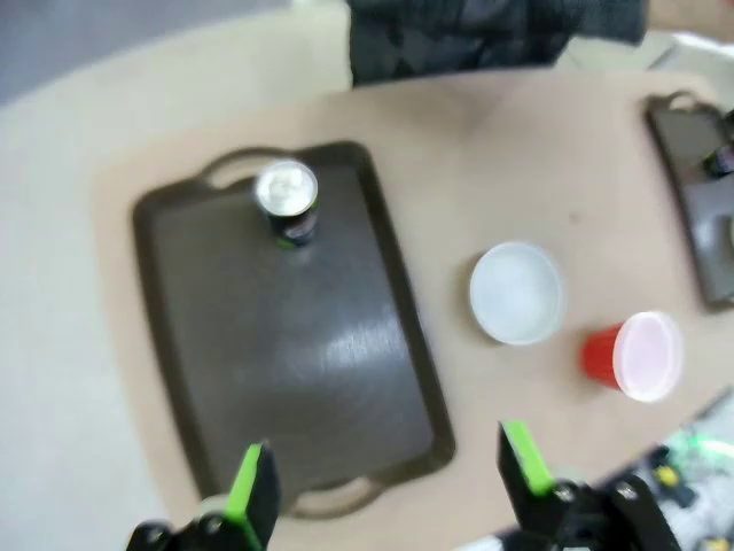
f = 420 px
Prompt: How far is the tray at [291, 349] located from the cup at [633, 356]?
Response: Estimated: 36 centimeters.

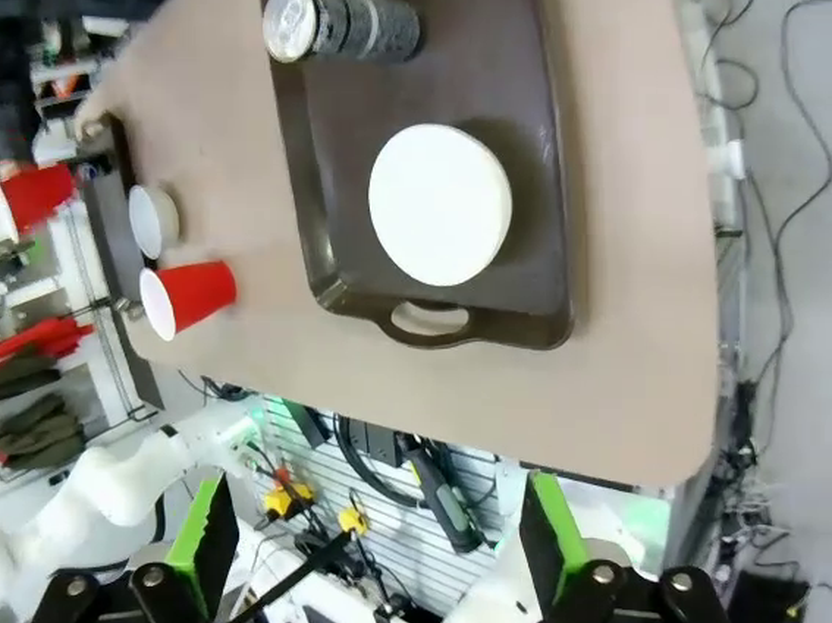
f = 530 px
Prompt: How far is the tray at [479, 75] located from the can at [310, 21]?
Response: Estimated: 13 centimeters.

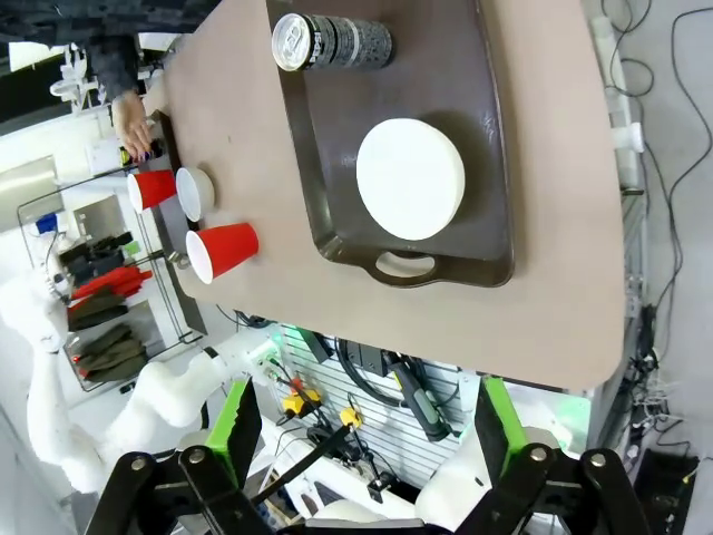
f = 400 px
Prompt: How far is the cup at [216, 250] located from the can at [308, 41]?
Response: Estimated: 44 centimeters.

